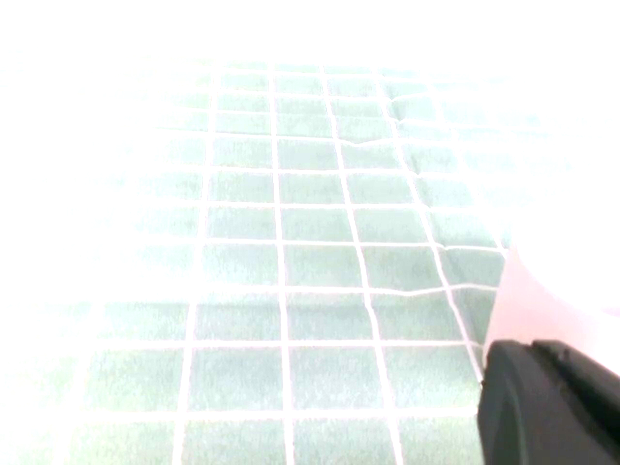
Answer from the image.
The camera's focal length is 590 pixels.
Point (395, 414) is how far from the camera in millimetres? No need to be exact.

around 281 mm

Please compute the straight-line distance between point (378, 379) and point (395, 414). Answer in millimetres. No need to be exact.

around 21 mm

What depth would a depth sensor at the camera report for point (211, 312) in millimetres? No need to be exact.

around 326 mm

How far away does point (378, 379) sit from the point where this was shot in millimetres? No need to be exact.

around 297 mm

